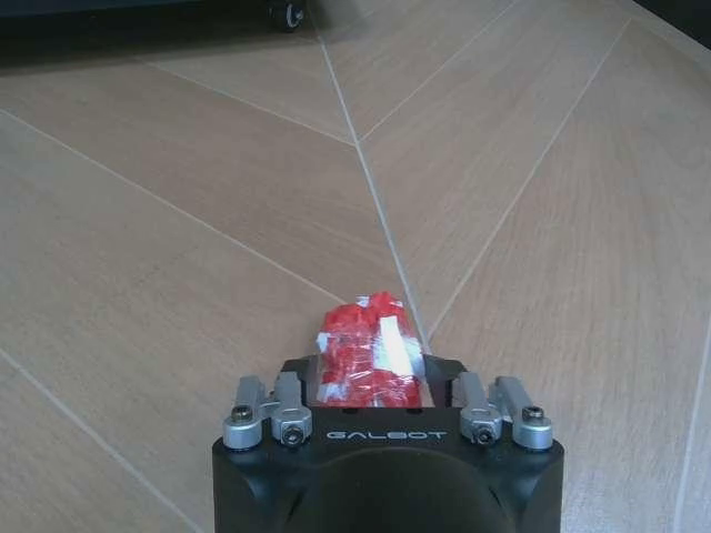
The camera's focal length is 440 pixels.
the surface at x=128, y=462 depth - 8 inches
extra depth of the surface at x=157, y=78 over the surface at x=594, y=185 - 2 inches
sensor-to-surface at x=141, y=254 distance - 11 inches
